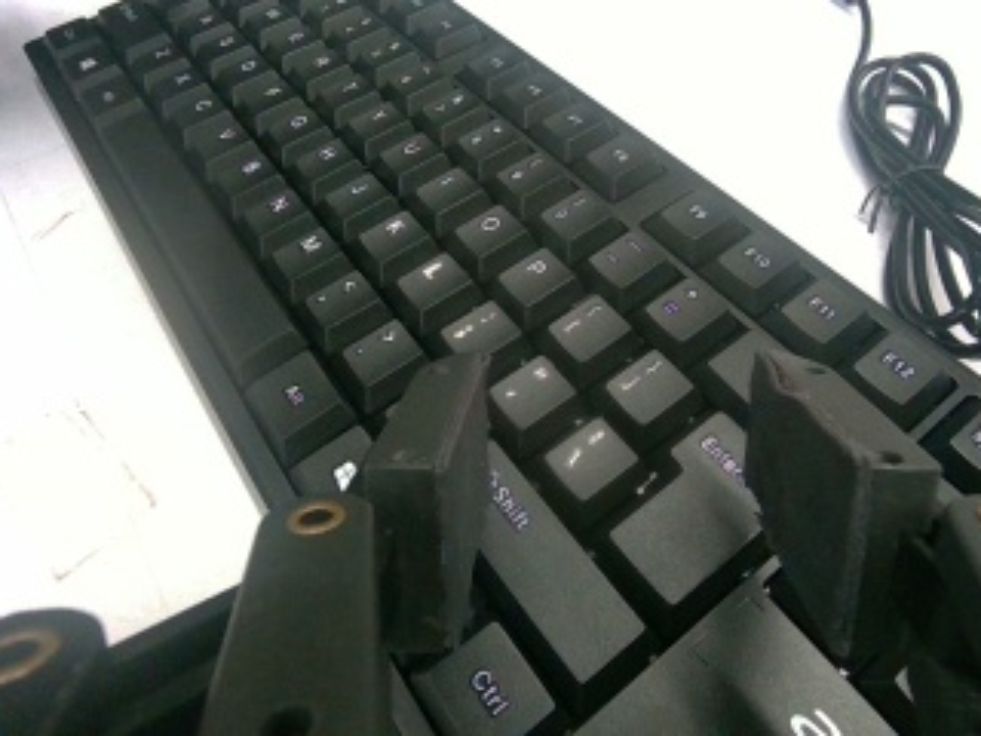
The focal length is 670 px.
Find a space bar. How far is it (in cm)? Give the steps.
Position in the image: (255, 338)
Endpoints: (168, 260), (225, 224)
Size in pixels = √((225 − 168)² + (260 − 224)²) = 67 px
Physical size ≈ 1.6 cm
Depth = focal length × physical size / size in pixels = 670 × 1.6 / 67 = 16.0 cm
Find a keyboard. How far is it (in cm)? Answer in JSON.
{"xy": [387, 207], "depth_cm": 16.8}
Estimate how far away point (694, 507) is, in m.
0.119
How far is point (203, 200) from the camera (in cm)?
17.7
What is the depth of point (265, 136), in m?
0.189
